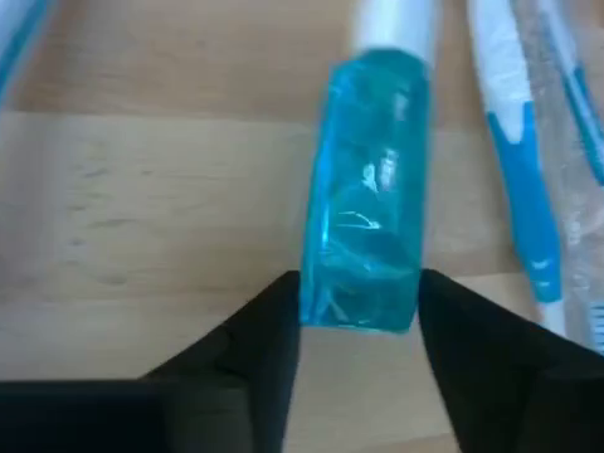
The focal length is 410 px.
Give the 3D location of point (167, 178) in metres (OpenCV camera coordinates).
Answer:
(-0.028, -0.010, 0.089)

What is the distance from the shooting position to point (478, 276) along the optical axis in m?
0.101

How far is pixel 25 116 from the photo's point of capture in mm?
85

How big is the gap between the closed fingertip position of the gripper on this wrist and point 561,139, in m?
0.069

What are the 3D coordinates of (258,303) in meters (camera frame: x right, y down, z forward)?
(-0.009, 0.016, 0.084)

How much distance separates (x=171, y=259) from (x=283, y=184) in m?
0.029

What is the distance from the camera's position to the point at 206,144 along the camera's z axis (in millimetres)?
91

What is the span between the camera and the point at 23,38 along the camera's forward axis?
8.6cm

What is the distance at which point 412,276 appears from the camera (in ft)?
0.291

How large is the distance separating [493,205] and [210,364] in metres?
0.080

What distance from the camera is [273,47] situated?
0.096 metres

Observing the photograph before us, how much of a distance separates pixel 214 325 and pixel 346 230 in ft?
0.112

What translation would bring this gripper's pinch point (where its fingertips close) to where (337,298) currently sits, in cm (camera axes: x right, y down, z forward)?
(-0.9, -0.3, -2.2)

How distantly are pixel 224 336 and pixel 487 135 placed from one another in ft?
0.272

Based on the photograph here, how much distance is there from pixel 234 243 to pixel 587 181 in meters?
0.095

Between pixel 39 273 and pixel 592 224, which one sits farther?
pixel 592 224

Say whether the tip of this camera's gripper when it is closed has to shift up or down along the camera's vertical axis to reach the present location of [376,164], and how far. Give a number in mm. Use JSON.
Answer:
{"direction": "up", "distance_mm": 31}

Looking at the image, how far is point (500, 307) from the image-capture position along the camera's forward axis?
0.262 ft

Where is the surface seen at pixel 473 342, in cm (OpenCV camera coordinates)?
(3.2, 2.1, 7.4)

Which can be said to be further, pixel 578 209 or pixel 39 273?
pixel 578 209

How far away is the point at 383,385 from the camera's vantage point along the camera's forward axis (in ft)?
0.306

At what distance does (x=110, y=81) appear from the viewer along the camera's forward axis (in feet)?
0.293

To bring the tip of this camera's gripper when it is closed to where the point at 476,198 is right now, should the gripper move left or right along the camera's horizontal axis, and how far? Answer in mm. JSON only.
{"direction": "right", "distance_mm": 28}

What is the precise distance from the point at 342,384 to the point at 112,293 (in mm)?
52

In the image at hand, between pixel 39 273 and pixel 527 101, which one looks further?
pixel 527 101
